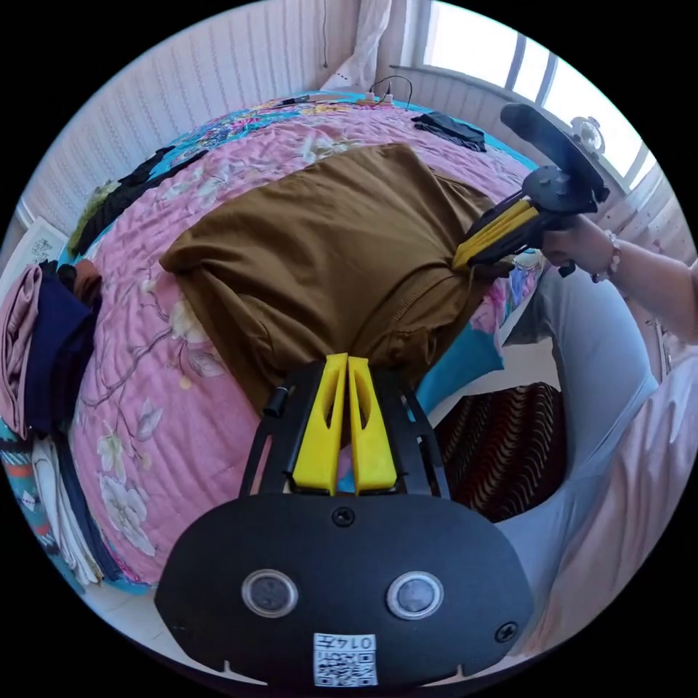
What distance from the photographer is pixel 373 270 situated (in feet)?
0.630

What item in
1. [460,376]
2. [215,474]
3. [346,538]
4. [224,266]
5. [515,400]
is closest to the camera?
[346,538]

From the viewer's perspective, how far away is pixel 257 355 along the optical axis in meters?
0.164

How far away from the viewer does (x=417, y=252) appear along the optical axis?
0.205 meters

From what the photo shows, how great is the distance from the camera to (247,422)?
158 mm

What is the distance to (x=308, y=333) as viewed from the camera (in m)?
0.171

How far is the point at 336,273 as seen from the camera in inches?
7.61

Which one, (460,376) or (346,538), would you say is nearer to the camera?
(346,538)

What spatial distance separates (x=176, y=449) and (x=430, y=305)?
0.289m

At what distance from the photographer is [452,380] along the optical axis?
21.8cm

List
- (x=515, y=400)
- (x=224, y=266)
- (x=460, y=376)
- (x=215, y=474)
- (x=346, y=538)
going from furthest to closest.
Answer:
1. (x=515, y=400)
2. (x=460, y=376)
3. (x=224, y=266)
4. (x=215, y=474)
5. (x=346, y=538)

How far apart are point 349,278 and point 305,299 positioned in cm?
4.8

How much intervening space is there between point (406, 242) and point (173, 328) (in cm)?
28.2

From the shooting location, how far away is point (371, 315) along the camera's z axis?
0.185 m

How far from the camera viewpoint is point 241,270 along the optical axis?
0.180m

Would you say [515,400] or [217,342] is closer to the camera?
[217,342]

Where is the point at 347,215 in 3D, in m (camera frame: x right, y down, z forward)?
(-0.003, -0.167, 0.210)

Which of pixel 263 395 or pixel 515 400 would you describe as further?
pixel 515 400

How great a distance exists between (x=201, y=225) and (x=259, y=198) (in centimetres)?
8.5

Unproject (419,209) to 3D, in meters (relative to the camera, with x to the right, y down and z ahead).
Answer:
(0.096, -0.207, 0.235)

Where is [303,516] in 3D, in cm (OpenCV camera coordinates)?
(-1.3, 4.3, 4.5)

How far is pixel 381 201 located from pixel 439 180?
0.131 meters

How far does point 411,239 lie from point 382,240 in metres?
0.039
